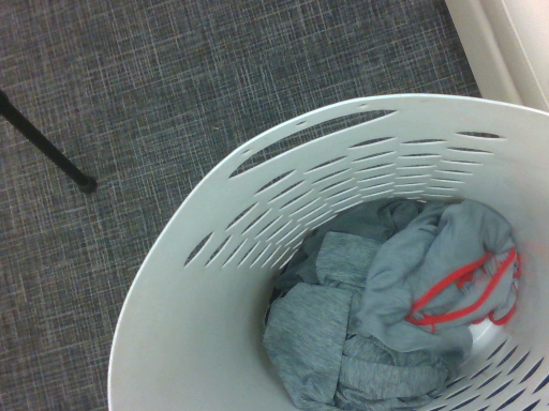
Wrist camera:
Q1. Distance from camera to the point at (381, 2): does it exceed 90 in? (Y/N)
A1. N

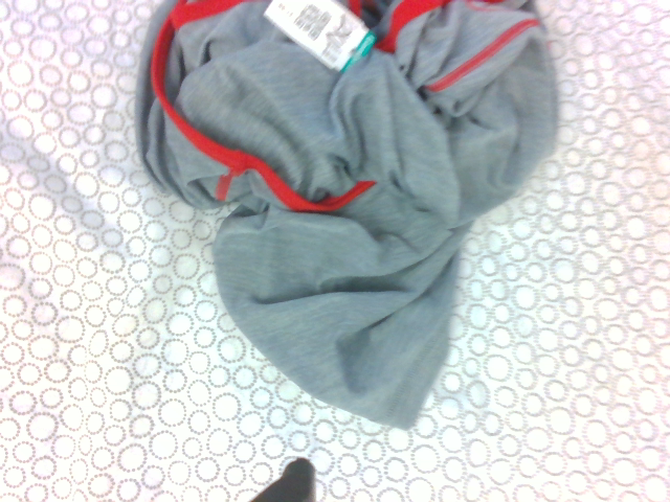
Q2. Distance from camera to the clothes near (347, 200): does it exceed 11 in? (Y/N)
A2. Y

